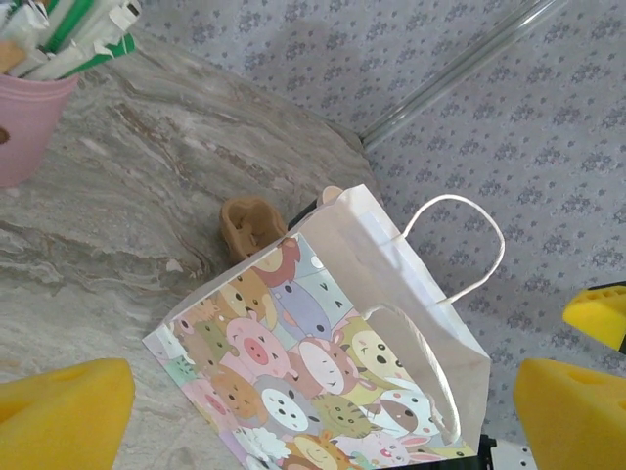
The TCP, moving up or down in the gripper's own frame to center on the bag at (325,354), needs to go 5 inches down.
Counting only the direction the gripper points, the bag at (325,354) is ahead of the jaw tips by 6 inches.
